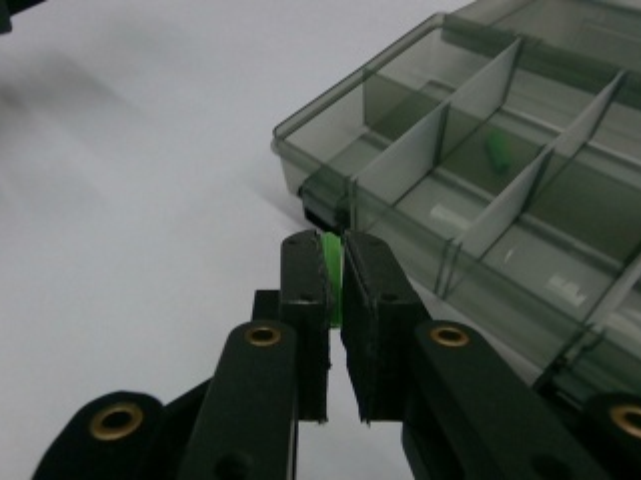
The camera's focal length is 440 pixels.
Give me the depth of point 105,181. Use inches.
9.9 inches

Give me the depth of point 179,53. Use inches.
13.0 inches

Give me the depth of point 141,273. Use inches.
8.3 inches

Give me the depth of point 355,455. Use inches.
6.1 inches

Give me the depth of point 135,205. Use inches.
9.4 inches

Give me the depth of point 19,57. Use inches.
14.0 inches

